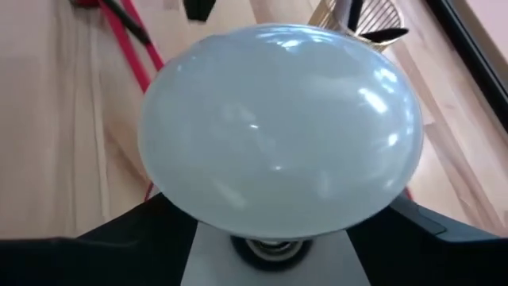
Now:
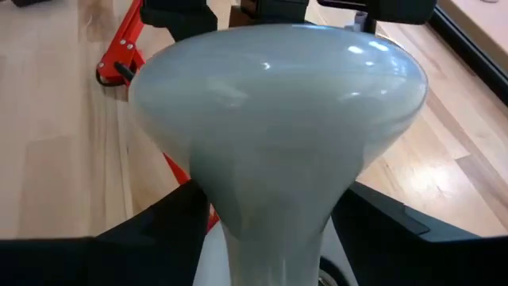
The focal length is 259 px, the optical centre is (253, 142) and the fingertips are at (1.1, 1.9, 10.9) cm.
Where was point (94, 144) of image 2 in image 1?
[63, 69]
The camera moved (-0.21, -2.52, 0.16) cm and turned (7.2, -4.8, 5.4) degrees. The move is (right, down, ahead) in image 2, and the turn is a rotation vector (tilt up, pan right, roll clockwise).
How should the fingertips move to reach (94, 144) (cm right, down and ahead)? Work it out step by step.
Match in image 1: (63, 69)
Lens distortion: small, but there's too little parallax to triangulate reliably
Depth by eye ~ 27.2 cm
Right of the camera ~ -16.9 cm
Down from the camera ~ 0.2 cm
From the fingertips = (right, down, depth) - fingertips = (-16.9, 0.2, 27.2) - (1.1, 1.9, 10.9) = (-18.0, -1.7, 16.3) cm
Between the fingers? no
